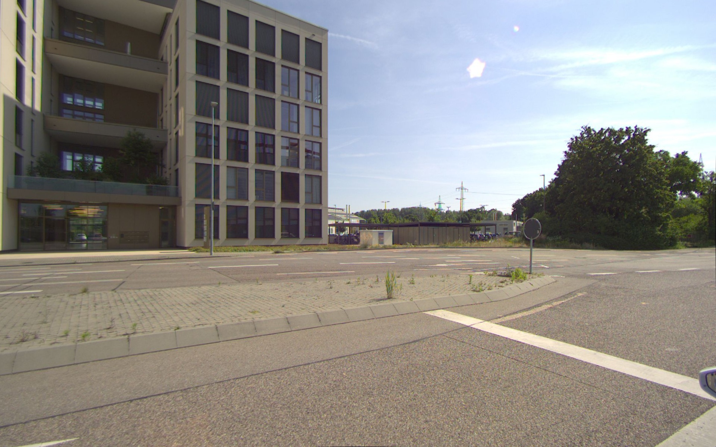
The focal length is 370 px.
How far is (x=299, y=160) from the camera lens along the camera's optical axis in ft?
126

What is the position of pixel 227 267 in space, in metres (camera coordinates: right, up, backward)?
(-5.02, -1.48, -13.85)

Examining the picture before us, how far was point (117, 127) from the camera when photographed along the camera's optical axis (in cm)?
3725

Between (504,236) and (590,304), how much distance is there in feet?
132

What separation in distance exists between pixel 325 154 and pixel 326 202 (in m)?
5.11

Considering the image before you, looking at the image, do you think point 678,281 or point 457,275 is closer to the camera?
point 457,275

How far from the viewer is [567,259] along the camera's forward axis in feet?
59.7

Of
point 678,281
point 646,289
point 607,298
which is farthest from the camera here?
point 678,281

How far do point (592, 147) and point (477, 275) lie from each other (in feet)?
142

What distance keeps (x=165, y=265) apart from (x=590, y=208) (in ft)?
158

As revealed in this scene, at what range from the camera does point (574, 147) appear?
149 feet

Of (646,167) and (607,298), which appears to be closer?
(607,298)

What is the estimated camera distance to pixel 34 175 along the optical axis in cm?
2804

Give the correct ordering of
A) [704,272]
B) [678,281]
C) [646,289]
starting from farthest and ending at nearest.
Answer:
[704,272], [678,281], [646,289]

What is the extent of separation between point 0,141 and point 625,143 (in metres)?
58.8

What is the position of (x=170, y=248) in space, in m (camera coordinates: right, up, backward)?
(-14.82, -1.67, -28.62)

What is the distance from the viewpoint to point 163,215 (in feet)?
114

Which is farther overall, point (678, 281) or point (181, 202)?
point (181, 202)

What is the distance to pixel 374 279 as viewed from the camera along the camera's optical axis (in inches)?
340

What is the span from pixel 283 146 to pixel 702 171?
59375 mm

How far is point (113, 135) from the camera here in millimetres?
38323

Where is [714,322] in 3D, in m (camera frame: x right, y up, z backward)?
(5.52, -1.45, -5.73)

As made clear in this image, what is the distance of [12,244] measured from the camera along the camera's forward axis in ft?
91.3
